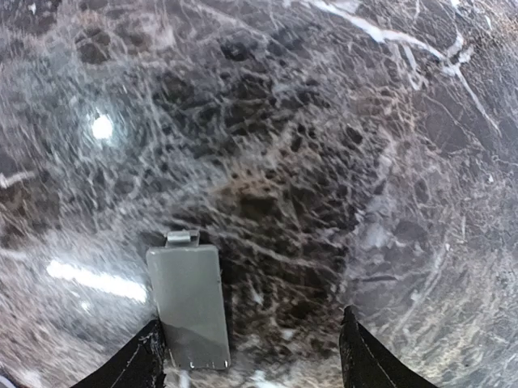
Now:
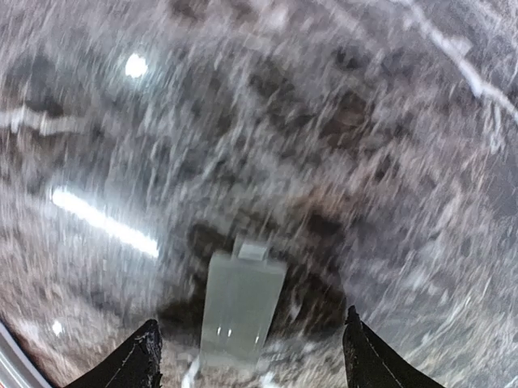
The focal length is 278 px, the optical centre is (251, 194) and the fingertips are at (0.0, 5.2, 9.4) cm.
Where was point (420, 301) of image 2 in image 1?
[391, 260]
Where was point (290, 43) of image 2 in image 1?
[182, 52]
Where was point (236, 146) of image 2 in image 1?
[156, 157]
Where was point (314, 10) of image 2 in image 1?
[196, 21]
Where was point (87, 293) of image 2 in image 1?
[70, 327]
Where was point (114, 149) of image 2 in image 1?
[60, 188]
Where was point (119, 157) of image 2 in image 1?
[66, 193]
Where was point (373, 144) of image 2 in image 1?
[279, 120]
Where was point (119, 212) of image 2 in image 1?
[76, 243]
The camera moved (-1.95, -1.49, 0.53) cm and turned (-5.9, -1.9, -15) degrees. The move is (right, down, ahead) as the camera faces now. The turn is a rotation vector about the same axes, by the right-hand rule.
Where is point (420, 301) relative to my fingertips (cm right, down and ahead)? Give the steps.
Match in image 1: (391, 260)
Lens distortion: too large to triangulate
Depth by eye ≈ 9.8 cm
Right of the camera ≈ 7.3 cm
Down from the camera ≈ 4.6 cm
From the fingertips = (right, down, depth) − fingertips = (7.3, 4.6, 9.8) − (0.0, 5.2, 9.4) = (7.3, -0.6, 0.4) cm
Is that point where the fingertips would close? no
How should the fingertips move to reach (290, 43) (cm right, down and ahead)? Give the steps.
Match in image 1: (182, 52)
Lens distortion: too large to triangulate
Depth by eye ≈ 7.8 cm
Right of the camera ≈ 1.2 cm
Down from the camera ≈ -4.8 cm
From the fingertips = (right, down, depth) − fingertips = (1.2, -4.8, 7.8) − (0.0, 5.2, 9.4) = (1.2, -10.0, -1.6) cm
Is that point where the fingertips would close? no
